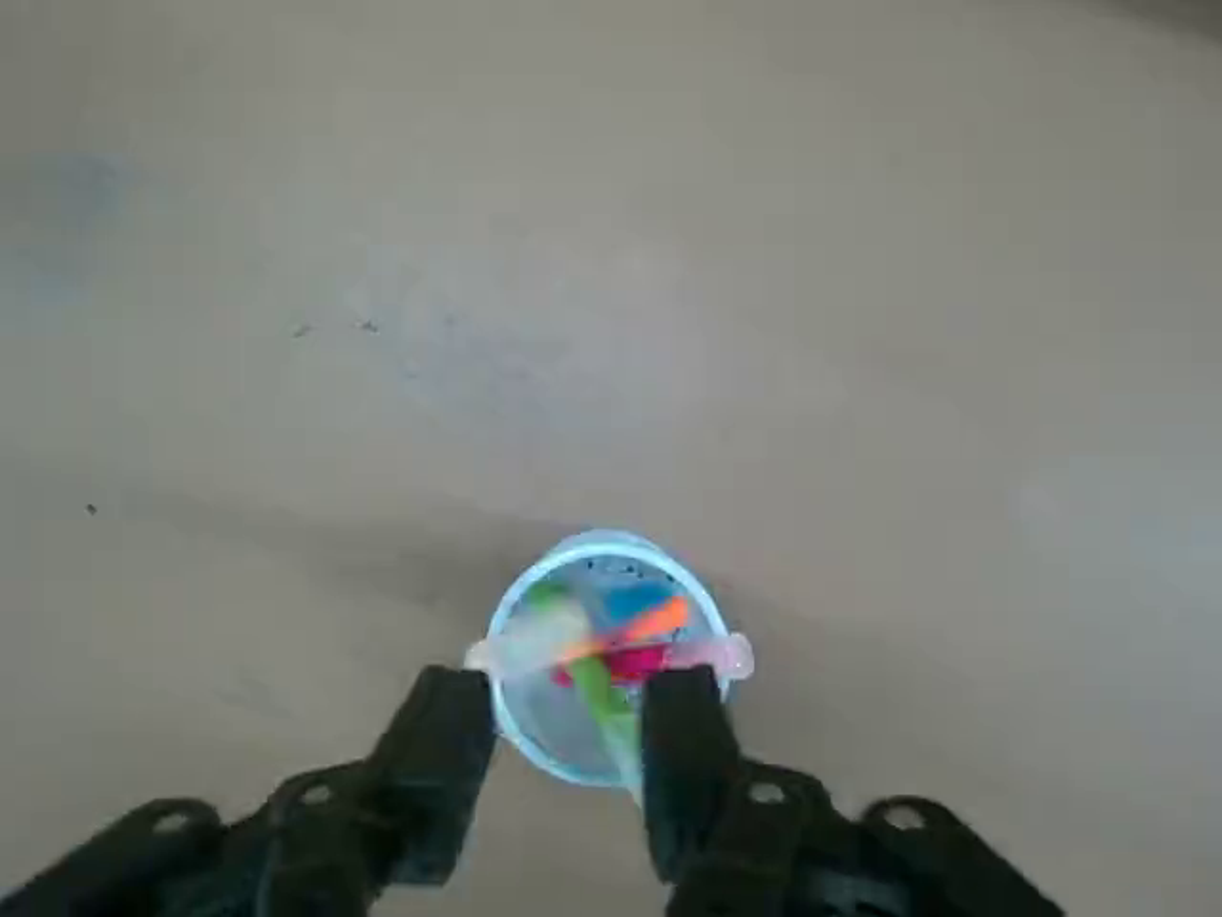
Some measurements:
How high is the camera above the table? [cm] 36.3 cm
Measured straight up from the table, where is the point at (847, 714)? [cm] 0.0 cm
